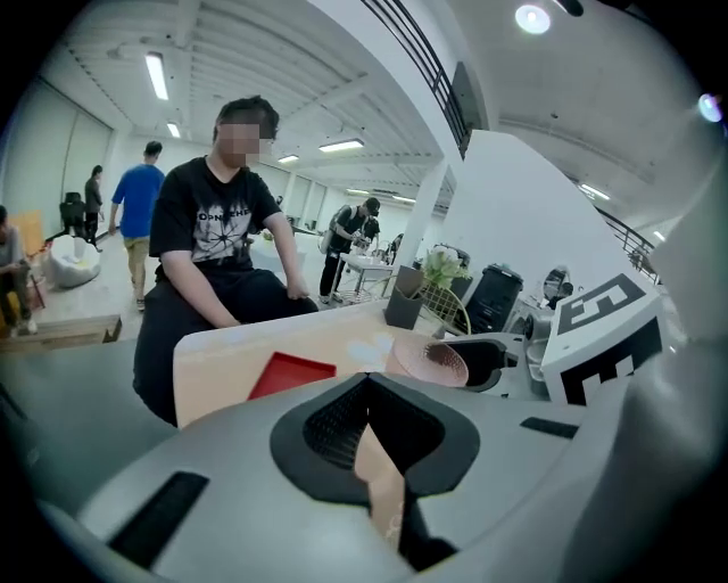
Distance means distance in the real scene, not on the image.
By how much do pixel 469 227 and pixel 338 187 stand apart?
13.545ft

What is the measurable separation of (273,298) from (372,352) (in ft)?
1.512

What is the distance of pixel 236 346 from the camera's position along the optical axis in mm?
236

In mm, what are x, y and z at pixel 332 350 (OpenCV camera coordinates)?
(-62, 114, 313)

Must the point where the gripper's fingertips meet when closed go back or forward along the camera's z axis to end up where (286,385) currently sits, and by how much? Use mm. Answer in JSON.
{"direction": "forward", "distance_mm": 101}

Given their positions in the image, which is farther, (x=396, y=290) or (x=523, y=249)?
(x=523, y=249)

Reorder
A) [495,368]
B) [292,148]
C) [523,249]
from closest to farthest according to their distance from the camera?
[495,368]
[523,249]
[292,148]

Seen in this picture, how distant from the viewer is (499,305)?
1.954 m

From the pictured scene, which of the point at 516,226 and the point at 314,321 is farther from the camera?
the point at 516,226

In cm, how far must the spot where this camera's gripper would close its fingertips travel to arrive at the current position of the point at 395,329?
35.4

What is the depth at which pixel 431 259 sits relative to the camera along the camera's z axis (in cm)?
51.7

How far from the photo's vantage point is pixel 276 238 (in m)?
0.629

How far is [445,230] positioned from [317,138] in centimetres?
324.2

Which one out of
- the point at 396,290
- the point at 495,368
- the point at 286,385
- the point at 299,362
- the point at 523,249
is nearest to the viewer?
the point at 495,368

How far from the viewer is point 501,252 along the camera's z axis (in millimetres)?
2336

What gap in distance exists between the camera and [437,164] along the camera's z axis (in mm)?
2202

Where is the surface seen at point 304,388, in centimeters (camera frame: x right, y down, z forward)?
(-3.2, 5.2, 8.0)

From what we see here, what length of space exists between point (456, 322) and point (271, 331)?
2583mm

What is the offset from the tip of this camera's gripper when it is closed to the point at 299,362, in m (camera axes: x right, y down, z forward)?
(-0.113, 0.063, 0.143)

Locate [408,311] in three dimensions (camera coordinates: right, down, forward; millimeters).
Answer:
(120, 59, 462)

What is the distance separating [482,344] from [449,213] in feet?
11.084

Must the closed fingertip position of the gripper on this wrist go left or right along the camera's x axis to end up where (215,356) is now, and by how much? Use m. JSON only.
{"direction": "left", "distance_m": 0.234}

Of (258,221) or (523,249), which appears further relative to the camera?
(523,249)

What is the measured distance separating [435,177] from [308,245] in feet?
10.194

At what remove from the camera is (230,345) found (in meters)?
0.232

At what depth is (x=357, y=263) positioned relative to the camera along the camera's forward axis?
1.984 metres

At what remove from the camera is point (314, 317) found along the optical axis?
390mm
